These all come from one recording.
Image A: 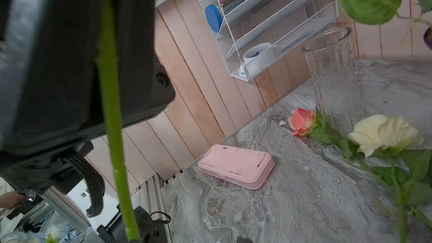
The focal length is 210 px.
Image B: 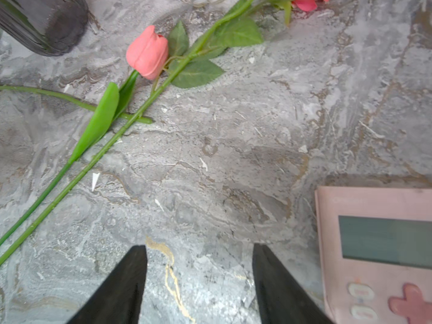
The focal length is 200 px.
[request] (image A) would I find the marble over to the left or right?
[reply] Right
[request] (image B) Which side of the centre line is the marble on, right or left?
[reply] Right
